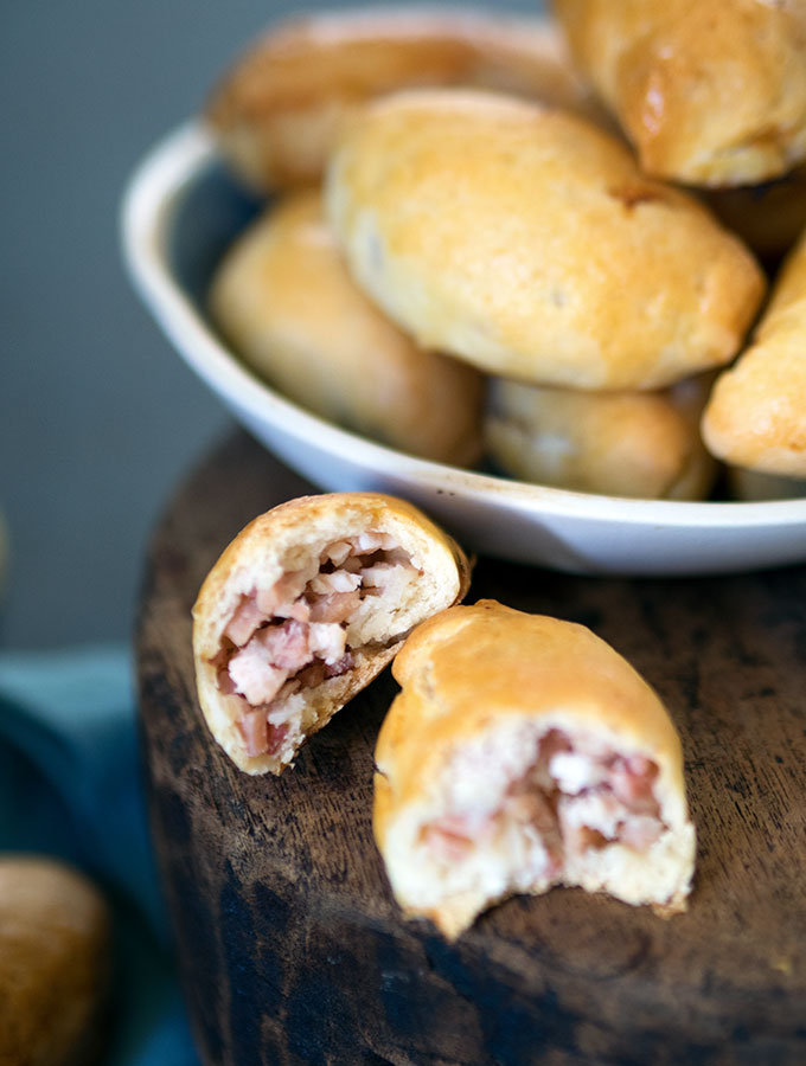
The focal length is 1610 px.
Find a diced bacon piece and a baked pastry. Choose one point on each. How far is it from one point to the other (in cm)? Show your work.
Diced bacon piece: at (256, 674), depth ≈ 28.3 cm
Baked pastry: at (536, 245), depth ≈ 31.3 cm
Offset in the image plane ≈ 9.6 cm
Depth offset = 31.3 − 28.3 = 3.0 cm
Straight-line distance = √(offset in the image plane² + depth offset²) = √(9.6² + 3.0²) = 10.1 cm
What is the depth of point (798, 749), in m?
0.300
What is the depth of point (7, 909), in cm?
34.6
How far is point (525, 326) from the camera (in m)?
0.313
